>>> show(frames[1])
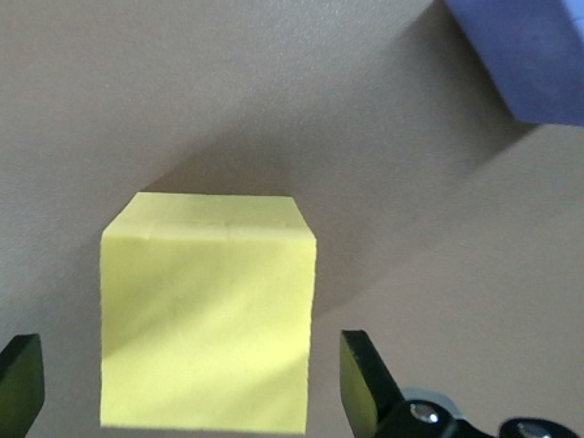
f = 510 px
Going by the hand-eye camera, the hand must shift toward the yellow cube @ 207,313 up.
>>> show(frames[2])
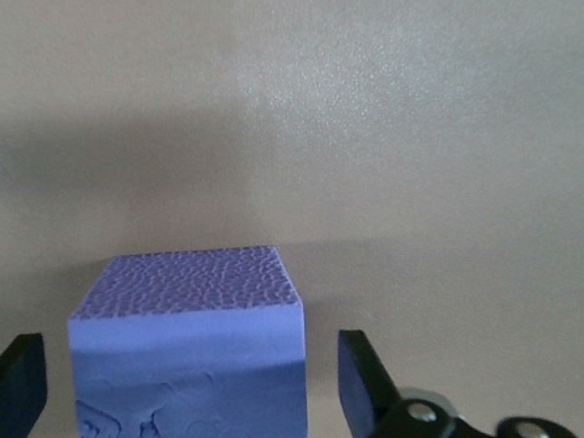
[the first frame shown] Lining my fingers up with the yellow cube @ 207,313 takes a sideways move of 0.5 cm right.
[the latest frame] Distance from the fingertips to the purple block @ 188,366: 3.3 cm.
